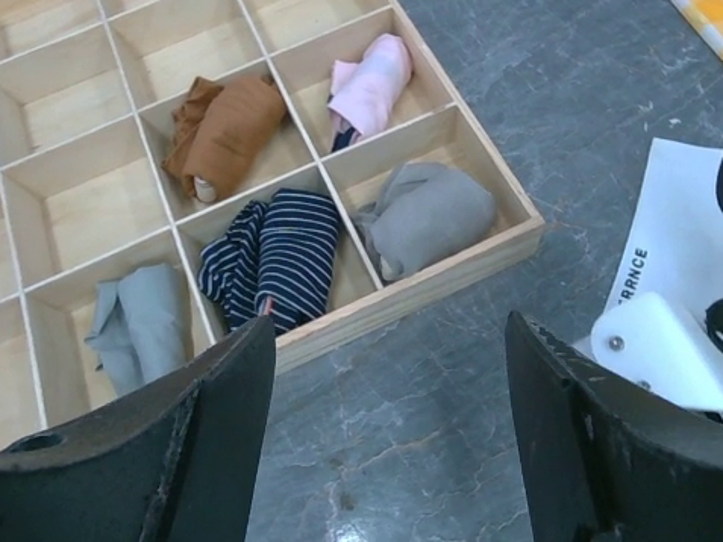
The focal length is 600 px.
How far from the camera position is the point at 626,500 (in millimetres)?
72

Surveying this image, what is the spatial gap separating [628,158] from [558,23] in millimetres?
146

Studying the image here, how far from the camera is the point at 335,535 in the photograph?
367 mm

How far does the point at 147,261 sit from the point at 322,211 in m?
0.13

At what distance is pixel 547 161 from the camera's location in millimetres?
447

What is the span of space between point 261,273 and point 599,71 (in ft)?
1.05

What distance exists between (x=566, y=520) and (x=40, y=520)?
79 mm

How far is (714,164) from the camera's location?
1.396 ft

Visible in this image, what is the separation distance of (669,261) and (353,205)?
23.0 centimetres

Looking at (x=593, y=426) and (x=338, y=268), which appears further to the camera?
(x=338, y=268)

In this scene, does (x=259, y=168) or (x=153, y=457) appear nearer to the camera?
(x=153, y=457)

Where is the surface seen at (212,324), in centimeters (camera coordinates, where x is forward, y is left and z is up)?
(38.5, 9.4, -3.4)

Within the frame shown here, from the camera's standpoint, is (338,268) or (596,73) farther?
(596,73)

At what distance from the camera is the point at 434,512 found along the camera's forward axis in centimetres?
36.3

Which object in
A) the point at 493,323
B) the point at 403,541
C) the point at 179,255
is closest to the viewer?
the point at 403,541

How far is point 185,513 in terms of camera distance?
89 mm

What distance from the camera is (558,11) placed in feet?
1.65

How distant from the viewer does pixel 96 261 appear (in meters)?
0.42

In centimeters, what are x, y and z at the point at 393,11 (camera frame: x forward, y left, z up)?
(46.5, -2.5, 20.7)

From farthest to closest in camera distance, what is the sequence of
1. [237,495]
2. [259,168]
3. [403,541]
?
[259,168] > [403,541] > [237,495]

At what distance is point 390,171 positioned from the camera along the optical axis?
455mm

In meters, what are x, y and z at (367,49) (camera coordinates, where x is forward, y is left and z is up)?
(0.487, -0.005, 0.184)

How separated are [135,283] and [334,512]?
20.3 cm
